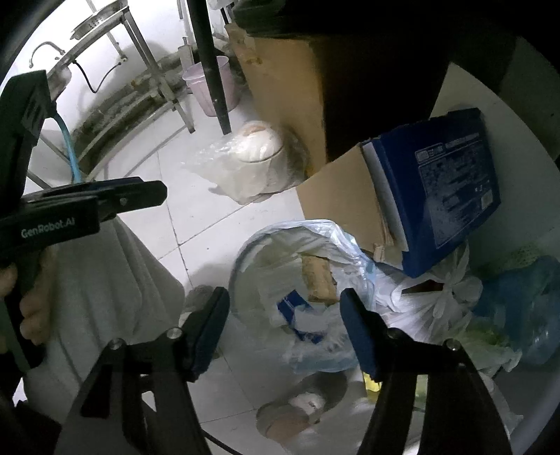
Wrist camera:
**Question:** The blue carton at (452,182): less than 9 cm from camera? True or false?
**Answer:** false

**Question:** the spot at (399,198) or the trash bag at (287,280) nearer to camera
**Answer:** the spot at (399,198)

**Question:** is the spot at (157,142) nearer to camera compared to the spot at (240,256)
True or false?
**Answer:** false

**Question:** what is distance of the spot at (400,222) to the camera
In cm, please.
**Answer:** 22.0 cm

**Question:** What's the z-distance of the spot at (220,266) from the camera? In cm, please.
**Answer:** 64.0 cm

**Question:** Work out how far the spot at (276,265) is from the camera's viewpoint. In cm, please.
**Answer:** 44.4 cm

**Question:** Tell me how far into the scene the spot at (149,294) sits, measured from the camera. In cm, please.
**Answer:** 26.6 cm

**Question:** Judging from the image, how far is the spot at (149,294) from the spot at (240,256)? In cm, please.
**Answer:** 16.3 cm

